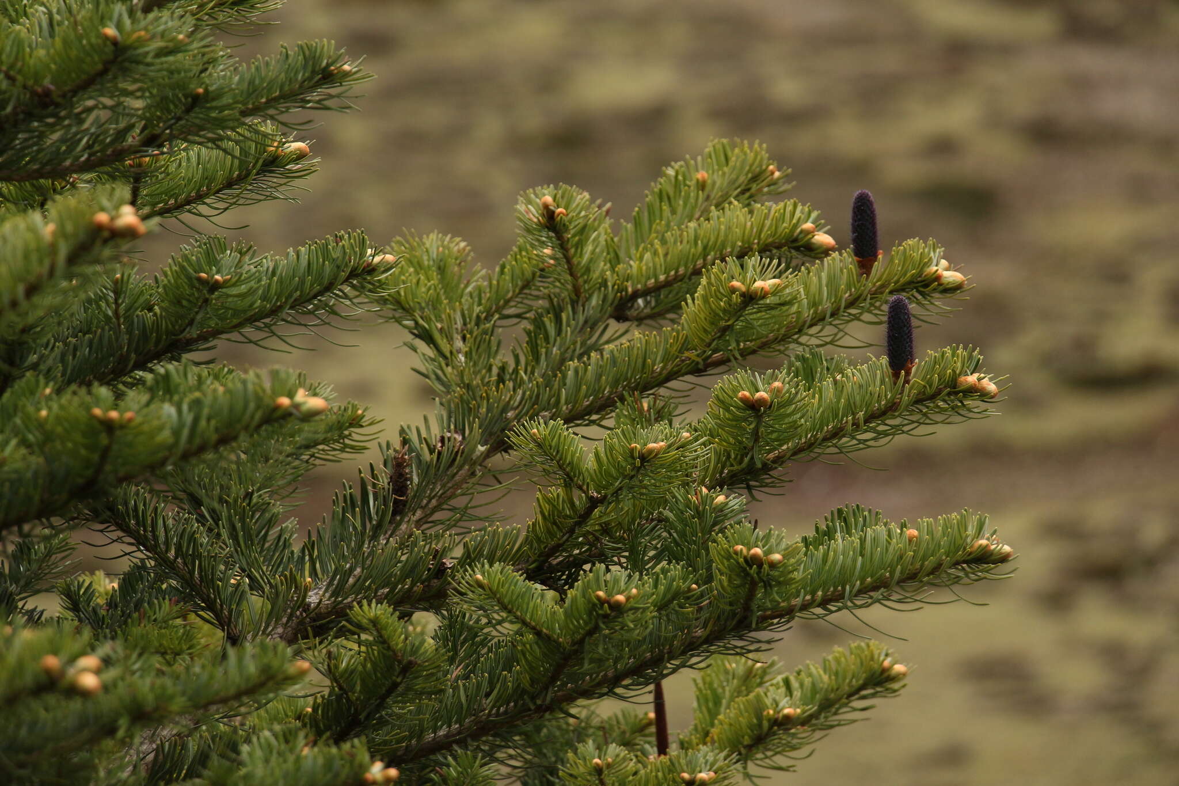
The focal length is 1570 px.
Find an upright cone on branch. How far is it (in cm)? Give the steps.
Location: (900, 338)
Opposite edges: (897, 295), (905, 381)
Size in pixels = √((905 − 897)² + (381 − 295)²) = 86 px
Actual size ≈ 5.5 cm
Depth = focal length × actual size / size in pixels = 1570 × 5.5 / 86 = 100.4 cm
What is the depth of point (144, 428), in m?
0.790
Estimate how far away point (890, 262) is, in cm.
106.9
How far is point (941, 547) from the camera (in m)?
0.986
